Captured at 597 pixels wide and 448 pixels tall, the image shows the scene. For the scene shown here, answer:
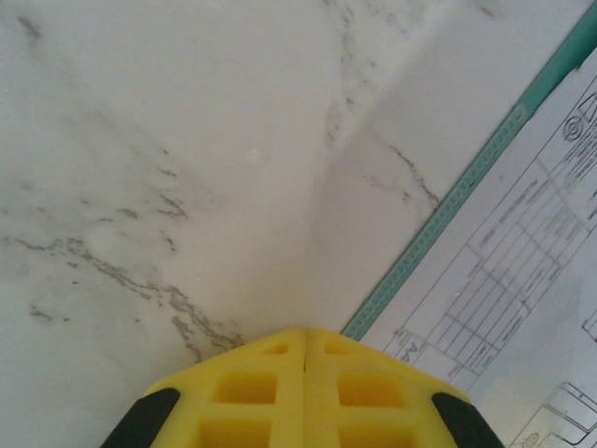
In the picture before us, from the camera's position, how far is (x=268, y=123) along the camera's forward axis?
0.070 meters

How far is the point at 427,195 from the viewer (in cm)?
8.9

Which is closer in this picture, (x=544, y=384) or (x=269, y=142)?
(x=269, y=142)

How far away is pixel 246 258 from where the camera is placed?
0.078 meters

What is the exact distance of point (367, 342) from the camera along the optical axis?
98mm

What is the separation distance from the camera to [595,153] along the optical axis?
4.18 inches

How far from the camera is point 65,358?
7.1 cm

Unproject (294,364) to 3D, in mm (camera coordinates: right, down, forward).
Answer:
(-1, 26, 72)

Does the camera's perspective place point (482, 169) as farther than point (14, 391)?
Yes

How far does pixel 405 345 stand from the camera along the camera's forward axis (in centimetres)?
10.4

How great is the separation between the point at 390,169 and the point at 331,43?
2.8cm

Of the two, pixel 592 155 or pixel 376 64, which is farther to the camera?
pixel 592 155

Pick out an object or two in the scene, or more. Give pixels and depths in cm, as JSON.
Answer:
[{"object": "folder", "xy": [455, 193], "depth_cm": 9.2}, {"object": "table", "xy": [163, 138], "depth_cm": 6.4}, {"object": "sheet", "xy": [526, 289], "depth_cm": 11.5}]

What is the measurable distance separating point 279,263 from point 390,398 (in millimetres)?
33

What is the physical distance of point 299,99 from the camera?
0.231 ft

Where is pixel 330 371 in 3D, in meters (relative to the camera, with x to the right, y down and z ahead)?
(0.006, 0.026, 0.069)

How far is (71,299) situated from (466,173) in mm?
86

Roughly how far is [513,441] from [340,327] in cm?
10.6
